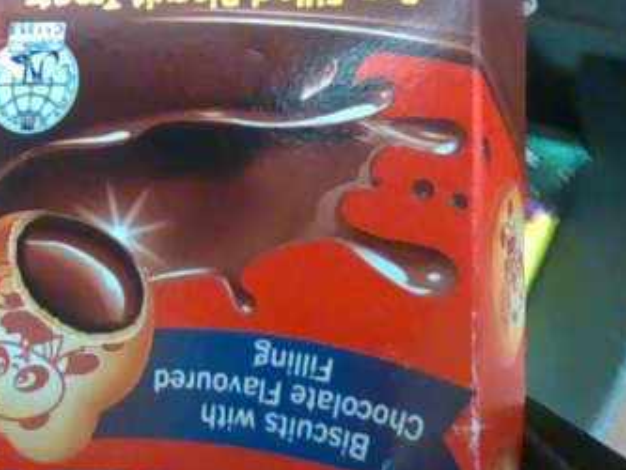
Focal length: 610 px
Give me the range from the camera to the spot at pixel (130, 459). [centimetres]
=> Roughly 6.0 centimetres from the viewpoint.
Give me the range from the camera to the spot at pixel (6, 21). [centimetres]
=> Roughly 6.2 centimetres from the viewpoint.
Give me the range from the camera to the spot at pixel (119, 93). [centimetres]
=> Roughly 6.1 centimetres from the viewpoint.
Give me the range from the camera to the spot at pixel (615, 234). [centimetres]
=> Roughly 15.5 centimetres from the viewpoint.
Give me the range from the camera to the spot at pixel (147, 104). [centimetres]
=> Roughly 6.1 centimetres from the viewpoint.
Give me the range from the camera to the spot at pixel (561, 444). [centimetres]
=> Roughly 7.7 centimetres from the viewpoint.
